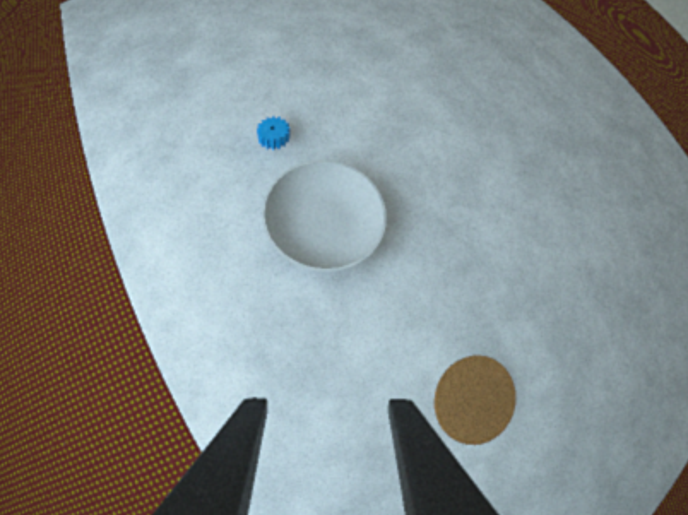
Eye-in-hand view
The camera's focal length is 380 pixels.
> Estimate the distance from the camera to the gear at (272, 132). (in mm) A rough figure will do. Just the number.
429
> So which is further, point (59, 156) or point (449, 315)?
point (59, 156)
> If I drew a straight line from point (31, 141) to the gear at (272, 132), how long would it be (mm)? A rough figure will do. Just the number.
1328
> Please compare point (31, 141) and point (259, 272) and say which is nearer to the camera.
point (259, 272)
